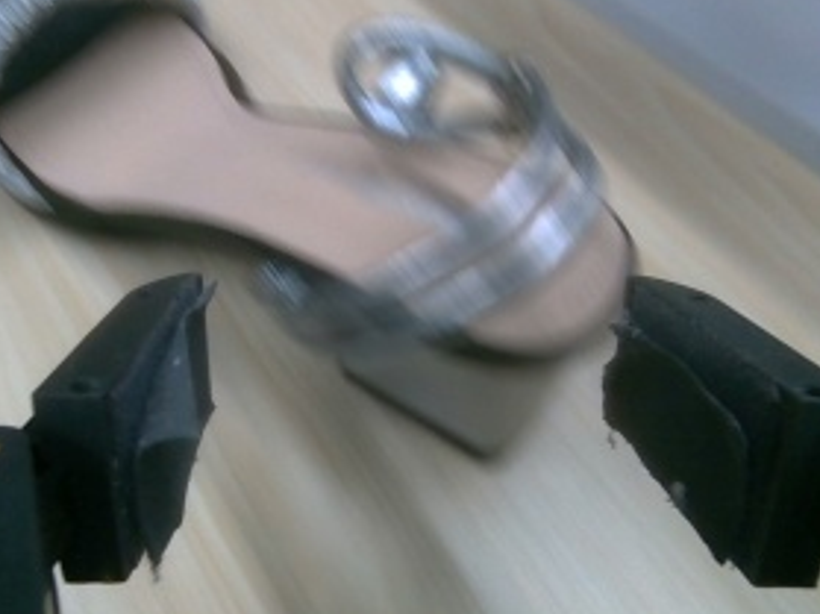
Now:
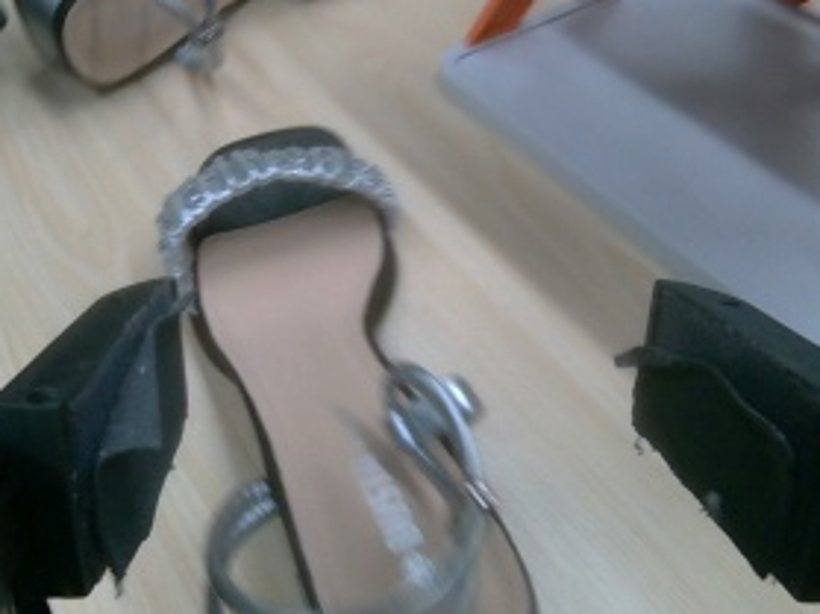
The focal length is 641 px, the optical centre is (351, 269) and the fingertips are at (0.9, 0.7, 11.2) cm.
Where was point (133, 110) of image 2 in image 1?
out of view
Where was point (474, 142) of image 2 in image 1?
out of view
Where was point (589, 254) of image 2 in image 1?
[644, 100]
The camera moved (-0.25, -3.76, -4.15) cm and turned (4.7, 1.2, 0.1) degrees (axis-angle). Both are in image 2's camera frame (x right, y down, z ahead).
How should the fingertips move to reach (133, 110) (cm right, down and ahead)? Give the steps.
Same point in image 1: out of view, so can't triangulate
Depth by eye: about 33.4 cm
Right of the camera = (x - centre x) * depth / focal length = (133 - 351) * 33.4 / 641 = -11.4 cm
Down from the camera = (y - centre y) * depth / focal length = (110 - 269) * 33.4 / 641 = -8.3 cm
From the fingertips = (right, down, depth) - fingertips = (-11.4, -8.3, 33.4) - (0.9, 0.7, 11.2) = (-12.3, -9.0, 22.2) cm
Between the fingers? no
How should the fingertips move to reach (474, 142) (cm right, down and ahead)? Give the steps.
Same point in image 1: out of view, so can't triangulate
Depth by eye: about 32.9 cm
Right of the camera = (x - centre x) * depth / focal length = (474 - 351) * 32.9 / 641 = 6.3 cm
Down from the camera = (y - centre y) * depth / focal length = (142 - 269) * 32.9 / 641 = -6.5 cm
From the fingertips = (right, down, depth) - fingertips = (6.3, -6.5, 32.9) - (0.9, 0.7, 11.2) = (5.4, -7.2, 21.7) cm
Between the fingers? no
